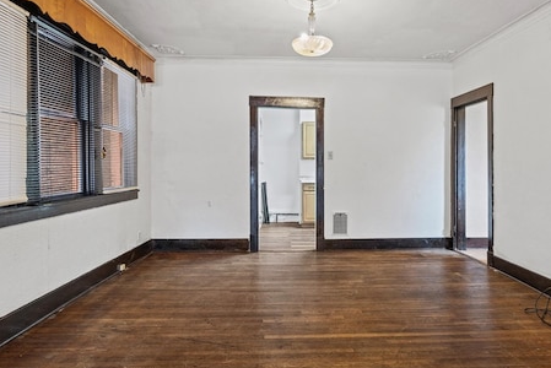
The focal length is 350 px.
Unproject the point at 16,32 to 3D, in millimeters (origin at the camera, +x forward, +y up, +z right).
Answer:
(2459, 1059, -1793)

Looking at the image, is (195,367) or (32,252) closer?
(195,367)

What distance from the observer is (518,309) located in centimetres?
280

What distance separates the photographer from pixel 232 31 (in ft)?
12.1

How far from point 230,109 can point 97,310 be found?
2879mm

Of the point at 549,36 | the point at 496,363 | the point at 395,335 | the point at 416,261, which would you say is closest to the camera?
the point at 496,363

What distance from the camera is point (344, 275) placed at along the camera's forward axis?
376 cm

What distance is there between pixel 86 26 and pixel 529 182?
440 cm

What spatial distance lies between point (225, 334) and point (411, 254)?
3.00 metres

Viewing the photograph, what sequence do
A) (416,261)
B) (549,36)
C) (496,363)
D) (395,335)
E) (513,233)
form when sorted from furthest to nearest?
(416,261) → (513,233) → (549,36) → (395,335) → (496,363)

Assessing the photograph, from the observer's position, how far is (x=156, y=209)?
4.86 metres

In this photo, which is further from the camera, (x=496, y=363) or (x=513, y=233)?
(x=513, y=233)

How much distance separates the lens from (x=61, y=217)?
296cm

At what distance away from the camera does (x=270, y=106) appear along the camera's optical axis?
4.80 metres

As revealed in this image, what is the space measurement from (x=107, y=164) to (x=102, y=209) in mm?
499

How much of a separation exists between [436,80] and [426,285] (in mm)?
2952

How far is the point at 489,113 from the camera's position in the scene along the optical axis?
3893 millimetres

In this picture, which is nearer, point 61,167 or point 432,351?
point 432,351

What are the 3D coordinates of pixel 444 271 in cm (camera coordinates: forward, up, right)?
(383, -98, 190)

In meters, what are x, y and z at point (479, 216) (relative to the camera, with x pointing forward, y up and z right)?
(4.86, -0.46, 2.94)

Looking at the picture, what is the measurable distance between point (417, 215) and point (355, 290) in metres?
2.12

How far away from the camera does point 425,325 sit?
2.56 metres

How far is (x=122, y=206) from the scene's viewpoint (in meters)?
4.02
